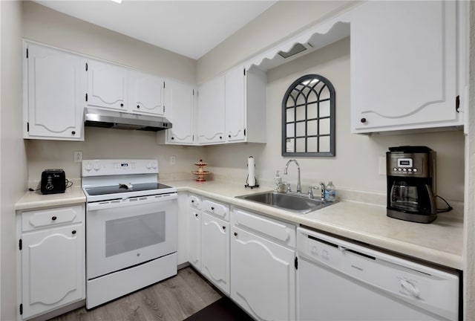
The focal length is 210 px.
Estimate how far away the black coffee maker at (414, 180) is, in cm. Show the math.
Opposite edges: (411, 146), (412, 221)
Actual span ≈ 38.7 cm
Apparent span = √((412 − 411)² + (221 − 146)²) = 75 px
Depth = focal length × actual span ÷ apparent span = 210 × 38.7 ÷ 75 = 108.4 cm
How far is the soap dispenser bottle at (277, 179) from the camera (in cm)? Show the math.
Opposite edges: (278, 170), (277, 192)
Actual span ≈ 20.1 cm
Apparent span = √((278 − 277)² + (192 − 170)²) = 22 px
Depth = focal length × actual span ÷ apparent span = 210 × 20.1 ÷ 22 = 191.9 cm
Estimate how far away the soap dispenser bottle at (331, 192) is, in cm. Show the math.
Opposite edges: (330, 181), (330, 201)
Actual span ≈ 15.3 cm
Apparent span = 201 − 181 = 20 px
Depth = focal length × actual span ÷ apparent span = 210 × 15.3 ÷ 20 = 160.7 cm
